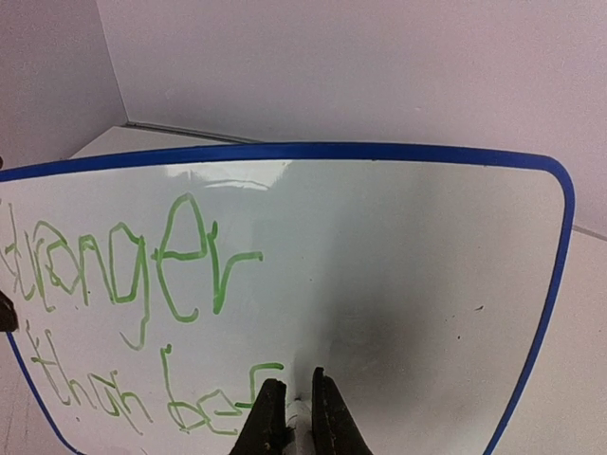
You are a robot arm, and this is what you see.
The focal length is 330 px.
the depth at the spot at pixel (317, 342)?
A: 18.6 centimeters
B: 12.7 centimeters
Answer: B: 12.7 centimeters
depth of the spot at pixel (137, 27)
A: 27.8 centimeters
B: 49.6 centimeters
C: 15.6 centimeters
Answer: B: 49.6 centimeters
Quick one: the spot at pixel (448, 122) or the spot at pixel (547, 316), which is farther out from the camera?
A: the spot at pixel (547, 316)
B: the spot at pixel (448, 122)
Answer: B: the spot at pixel (448, 122)
